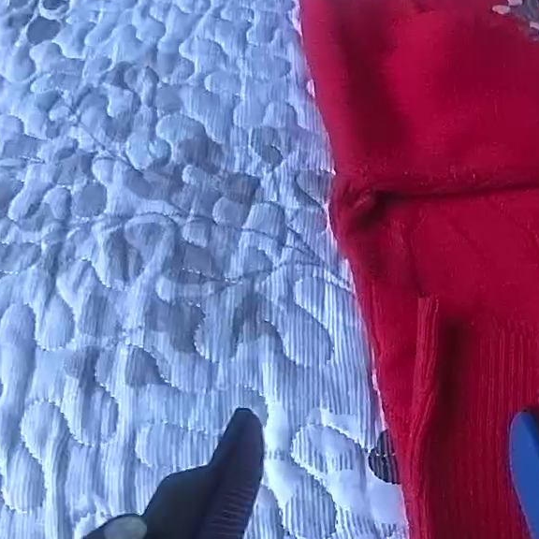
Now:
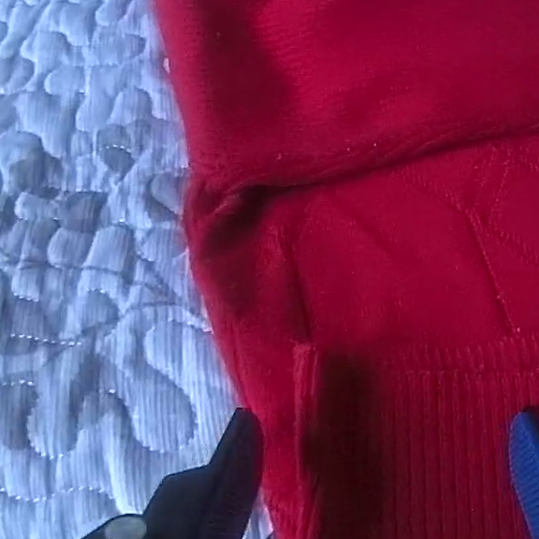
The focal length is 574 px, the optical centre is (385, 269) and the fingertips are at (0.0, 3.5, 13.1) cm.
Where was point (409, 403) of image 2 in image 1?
[489, 353]
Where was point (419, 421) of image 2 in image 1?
[495, 366]
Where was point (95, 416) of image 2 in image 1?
[253, 336]
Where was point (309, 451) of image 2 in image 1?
[421, 373]
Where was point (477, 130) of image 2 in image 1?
out of view
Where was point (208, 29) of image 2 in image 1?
[347, 68]
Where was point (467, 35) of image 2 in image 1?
out of view
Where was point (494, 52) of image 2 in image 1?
out of view
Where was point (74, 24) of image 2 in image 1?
[228, 38]
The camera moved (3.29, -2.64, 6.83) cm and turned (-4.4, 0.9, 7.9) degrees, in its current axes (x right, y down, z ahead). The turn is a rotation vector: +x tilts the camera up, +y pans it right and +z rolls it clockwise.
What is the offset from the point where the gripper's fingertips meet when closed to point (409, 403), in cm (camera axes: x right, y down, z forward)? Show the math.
In image 1: (489, 353)
Lens distortion: small
Without the rotation = (489, 353) rotated by (4.4, -0.9, -7.9) degrees = (486, 294)
Parallax in y = 294 − 403 = -109 px
Pixels from centre = 294 − 269 = 25 px
Depth = (focal length × move down − pixels from centre × move ahead) / parallax = (574 × (-2.64) − 25 × 6.83) / (-109) = (-1515.36 − 170.75) / (-109) = -1686.11 / (-109) = 15.5 cm
Right of the camera = (x − centre x) × depth / focal length = (409 − 385) × 15.5 / 574 = 0.6 cm
Down from the camera = (y − centre y) × depth / focal length = (403 − 269) × 15.5 / 574 = 3.6 cm
From the fingertips = (right, down, depth) − fingertips = (0.6, 3.6, 15.5) − (0.0, 3.5, 13.1) = (0.6, 0.1, 2.4) cm
Would the fingertips close on that exact spot? no
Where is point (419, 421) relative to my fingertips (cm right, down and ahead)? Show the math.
In image 1: (495, 366)
Lens distortion: small
Without the rotation = (495, 366) rotated by (4.4, -0.9, -7.9) degrees = (494, 306)
Parallax in y = 306 − 421 = -115 px
Pixels from centre = 306 − 269 = 37 px
Depth = (focal length × move down − pixels from centre × move ahead) / parallax = (574 × (-2.64) − 37 × 6.83) / (-115) = (-1515.36 − 252.71) / (-115) = -1768.07 / (-115) = 15.4 cm
Right of the camera ≈ 1.0 cm
Down from the camera ≈ 4.2 cm
From the fingertips = (right, down, depth) − fingertips = (1.0, 4.2, 15.4) − (0.0, 3.5, 13.1) = (1.0, 0.7, 2.3) cm
Would the fingertips close on that exact spot? no
